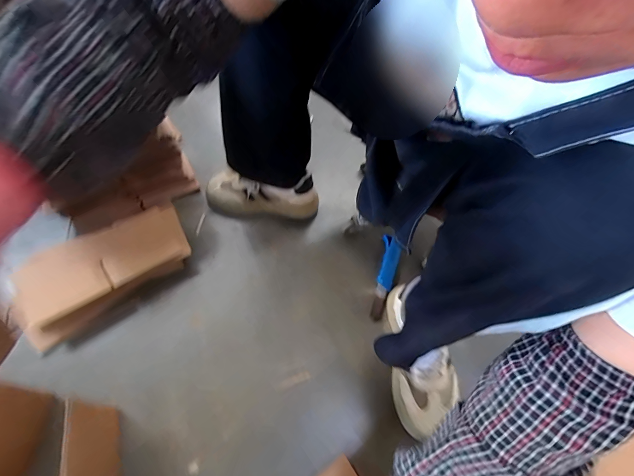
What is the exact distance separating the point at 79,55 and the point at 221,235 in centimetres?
47.1

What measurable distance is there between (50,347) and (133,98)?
0.504 m

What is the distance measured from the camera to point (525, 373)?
0.860 feet

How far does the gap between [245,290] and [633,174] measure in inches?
21.30

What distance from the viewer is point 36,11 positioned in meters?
0.212

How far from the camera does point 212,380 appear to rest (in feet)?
1.695

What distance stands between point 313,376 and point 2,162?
486mm

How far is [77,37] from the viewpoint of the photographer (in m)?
0.223

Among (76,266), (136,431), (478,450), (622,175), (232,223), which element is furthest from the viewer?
(232,223)

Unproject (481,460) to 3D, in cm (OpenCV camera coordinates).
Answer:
(14.4, 19.5, 27.9)

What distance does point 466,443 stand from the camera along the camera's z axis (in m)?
0.287

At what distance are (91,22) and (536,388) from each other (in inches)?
16.97

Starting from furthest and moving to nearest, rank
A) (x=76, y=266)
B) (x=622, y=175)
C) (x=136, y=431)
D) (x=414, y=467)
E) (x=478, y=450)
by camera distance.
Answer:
(x=76, y=266)
(x=136, y=431)
(x=414, y=467)
(x=478, y=450)
(x=622, y=175)

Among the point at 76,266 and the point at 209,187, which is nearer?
the point at 76,266

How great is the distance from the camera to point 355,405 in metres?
0.536

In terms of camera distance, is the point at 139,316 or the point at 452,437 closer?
the point at 452,437

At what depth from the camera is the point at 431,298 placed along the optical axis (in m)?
0.362

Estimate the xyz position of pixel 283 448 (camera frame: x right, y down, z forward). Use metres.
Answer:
(-0.052, 0.325, 0.491)

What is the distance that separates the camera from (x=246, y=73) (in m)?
0.496

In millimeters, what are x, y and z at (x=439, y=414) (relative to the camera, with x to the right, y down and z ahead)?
(181, 260, 469)

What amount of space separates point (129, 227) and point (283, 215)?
0.988ft

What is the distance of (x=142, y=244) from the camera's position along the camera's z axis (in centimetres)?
58.8

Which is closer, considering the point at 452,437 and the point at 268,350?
the point at 452,437
